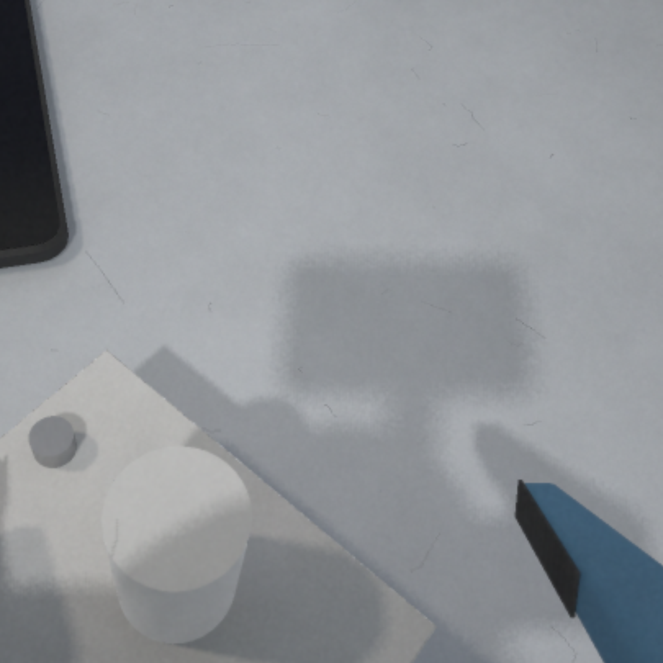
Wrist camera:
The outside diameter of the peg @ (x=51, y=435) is 0.4 inches.
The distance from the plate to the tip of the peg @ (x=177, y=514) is 1.5 inches.
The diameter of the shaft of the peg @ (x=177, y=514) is 0.9 inches.
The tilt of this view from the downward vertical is 35°.
